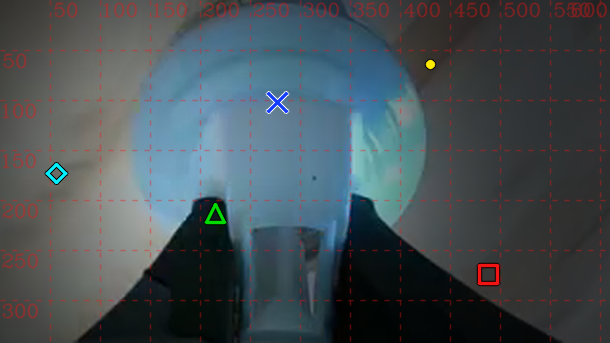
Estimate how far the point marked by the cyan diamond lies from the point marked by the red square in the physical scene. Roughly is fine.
Around 25 cm

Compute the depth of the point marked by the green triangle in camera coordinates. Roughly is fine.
Around 10 cm

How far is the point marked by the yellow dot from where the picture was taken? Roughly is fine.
Around 34 cm

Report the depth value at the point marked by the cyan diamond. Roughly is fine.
Around 30 cm

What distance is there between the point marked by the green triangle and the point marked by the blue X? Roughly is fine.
Around 2 cm

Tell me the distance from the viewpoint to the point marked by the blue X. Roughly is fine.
Around 10 cm

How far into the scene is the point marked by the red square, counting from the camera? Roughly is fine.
Around 39 cm

